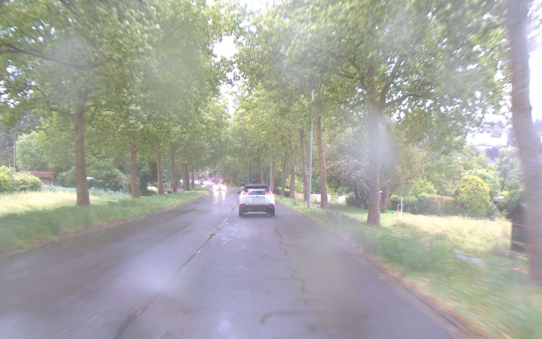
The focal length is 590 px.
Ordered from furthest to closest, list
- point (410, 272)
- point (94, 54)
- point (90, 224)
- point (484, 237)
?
point (484, 237), point (94, 54), point (90, 224), point (410, 272)

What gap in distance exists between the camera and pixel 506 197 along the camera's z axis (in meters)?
58.2

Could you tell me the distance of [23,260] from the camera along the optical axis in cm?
1216

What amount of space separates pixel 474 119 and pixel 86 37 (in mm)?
16258

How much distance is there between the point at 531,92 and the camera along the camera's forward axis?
376 inches

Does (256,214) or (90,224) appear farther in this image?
(256,214)

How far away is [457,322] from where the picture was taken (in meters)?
6.92

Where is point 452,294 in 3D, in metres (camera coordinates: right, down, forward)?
(2.50, 1.64, 8.02)

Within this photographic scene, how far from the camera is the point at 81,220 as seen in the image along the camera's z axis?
60.1 ft

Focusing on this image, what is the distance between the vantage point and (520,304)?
23.6ft

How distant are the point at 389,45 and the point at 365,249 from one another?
820 centimetres

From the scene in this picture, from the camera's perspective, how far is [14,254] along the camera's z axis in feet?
40.7

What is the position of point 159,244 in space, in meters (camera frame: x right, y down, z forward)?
(-2.96, 1.89, 15.71)

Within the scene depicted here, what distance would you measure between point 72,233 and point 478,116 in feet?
57.6

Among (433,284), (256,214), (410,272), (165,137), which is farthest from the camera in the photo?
(165,137)

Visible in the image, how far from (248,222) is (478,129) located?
11415 mm

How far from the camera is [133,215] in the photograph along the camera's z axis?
25428mm

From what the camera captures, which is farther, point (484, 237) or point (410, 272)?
point (484, 237)

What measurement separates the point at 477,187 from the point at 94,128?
37.2 meters

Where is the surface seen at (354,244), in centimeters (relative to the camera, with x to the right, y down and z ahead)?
(217, 187, 1532)

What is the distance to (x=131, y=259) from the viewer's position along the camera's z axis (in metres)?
12.1

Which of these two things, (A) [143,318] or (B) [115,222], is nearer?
(A) [143,318]

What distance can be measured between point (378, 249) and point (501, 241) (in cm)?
1596
